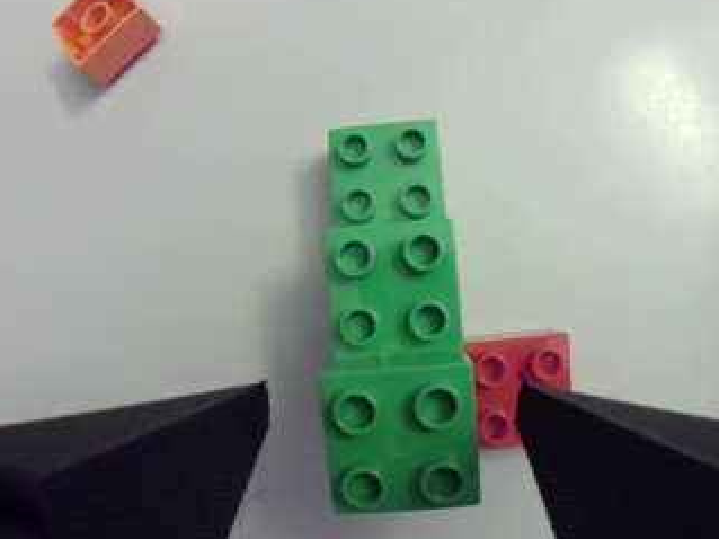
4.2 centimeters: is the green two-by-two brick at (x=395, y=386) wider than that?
No.
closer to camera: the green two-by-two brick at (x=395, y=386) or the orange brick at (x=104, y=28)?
green two-by-two brick
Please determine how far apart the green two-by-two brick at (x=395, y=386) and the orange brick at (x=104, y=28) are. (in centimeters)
15.8
